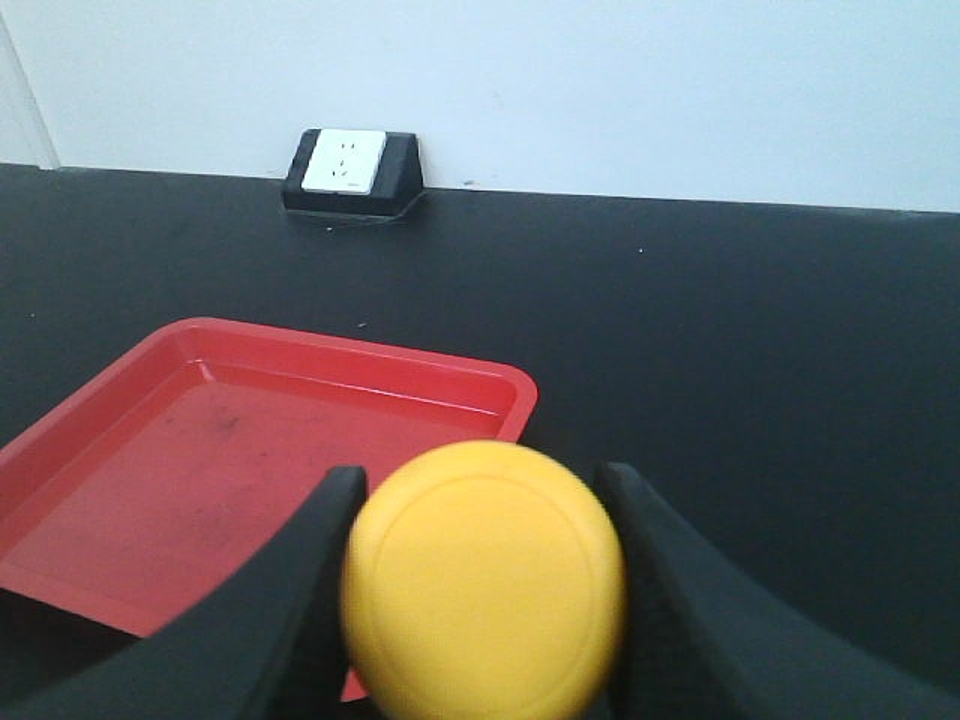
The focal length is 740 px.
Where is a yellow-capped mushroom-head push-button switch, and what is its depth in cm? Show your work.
Location: (485, 596)
Opposite edges: (342, 580), (623, 580)
Size in pixels = 623 - 342 = 281 px
Physical size ~ 3.4 cm
Depth = focal length * physical size / size in pixels = 740 * 3.4 / 281 = 9.0 cm
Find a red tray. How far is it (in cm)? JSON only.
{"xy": [165, 471], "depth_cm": 51.4}
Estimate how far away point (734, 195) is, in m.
0.808
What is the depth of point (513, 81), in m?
0.812
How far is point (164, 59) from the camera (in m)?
0.934
